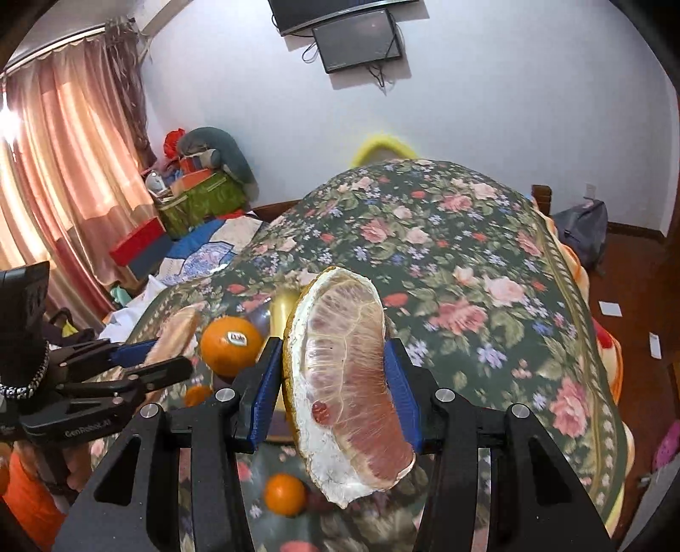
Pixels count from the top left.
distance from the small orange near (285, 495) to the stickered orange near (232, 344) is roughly 14.4 centimeters
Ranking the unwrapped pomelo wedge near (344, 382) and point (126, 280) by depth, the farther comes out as point (126, 280).
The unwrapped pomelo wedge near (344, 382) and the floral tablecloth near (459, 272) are 26.5 centimeters apart.
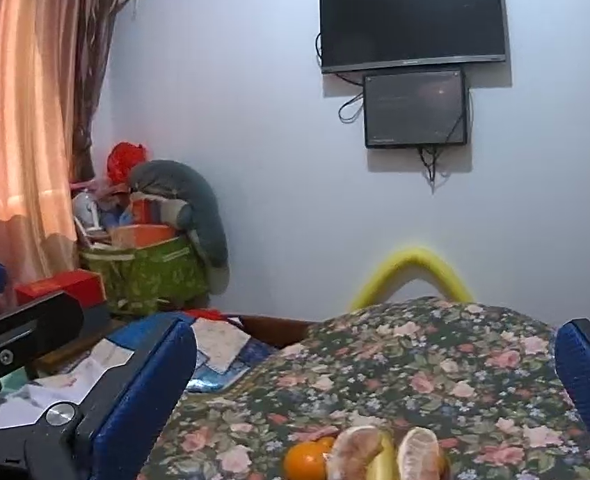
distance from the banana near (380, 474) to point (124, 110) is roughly 228.6 centimeters
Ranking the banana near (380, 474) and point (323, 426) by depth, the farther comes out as point (323, 426).
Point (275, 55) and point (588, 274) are 161.4 centimeters apart.
